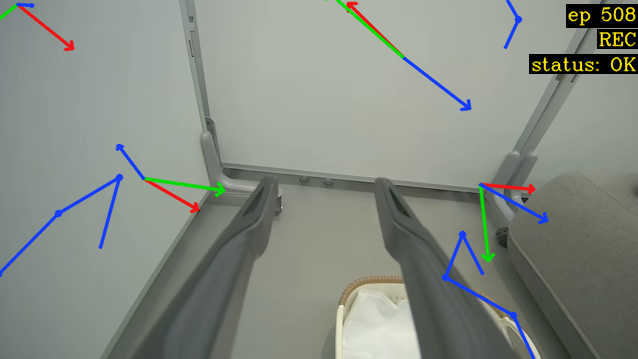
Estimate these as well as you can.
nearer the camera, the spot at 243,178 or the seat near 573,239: The seat near 573,239
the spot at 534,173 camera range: 84.9 cm
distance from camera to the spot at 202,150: 67.3 cm
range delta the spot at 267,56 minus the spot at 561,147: -12.4 cm
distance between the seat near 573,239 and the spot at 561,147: 49.3 cm
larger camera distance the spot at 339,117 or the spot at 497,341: The spot at 339,117
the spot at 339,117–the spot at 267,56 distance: 26.7 cm
